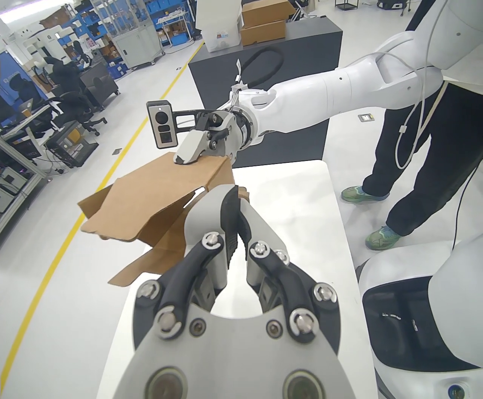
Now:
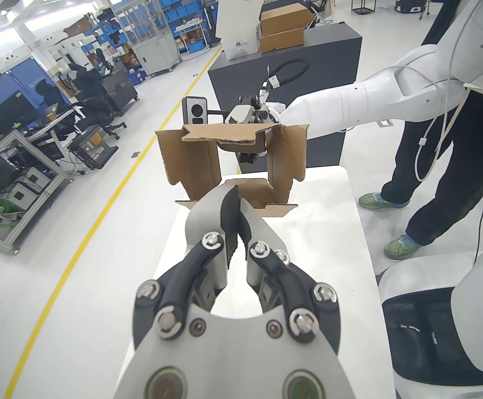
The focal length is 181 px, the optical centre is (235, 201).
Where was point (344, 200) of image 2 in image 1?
[326, 194]
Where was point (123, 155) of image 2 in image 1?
[103, 152]
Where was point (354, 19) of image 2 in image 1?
[337, 14]
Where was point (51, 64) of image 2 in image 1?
[26, 58]
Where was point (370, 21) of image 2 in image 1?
[353, 16]
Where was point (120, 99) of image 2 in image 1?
[100, 93]
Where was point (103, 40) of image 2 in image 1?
[81, 32]
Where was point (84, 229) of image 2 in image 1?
[64, 230]
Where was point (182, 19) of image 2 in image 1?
[165, 10]
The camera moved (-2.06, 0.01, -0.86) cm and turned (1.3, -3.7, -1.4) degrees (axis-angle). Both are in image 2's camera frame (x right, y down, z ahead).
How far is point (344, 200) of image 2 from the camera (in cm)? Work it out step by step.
In image 1: (326, 194)
Lens distortion: small
Without the rotation = (326, 194) rotated by (-1.3, 3.7, 1.4) degrees = (341, 200)
Parallax in x = 341 - 344 = -3 px, too small to triangulate
Depth ≈ 52.8 cm
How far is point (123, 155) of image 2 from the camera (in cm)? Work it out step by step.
In image 1: (103, 152)
Lens distortion: small
Without the rotation = (103, 152) rotated by (-1.3, 3.7, 1.4) degrees = (122, 155)
Parallax in x = 122 - 123 = -1 px, too small to triangulate
Depth ≈ 255.5 cm
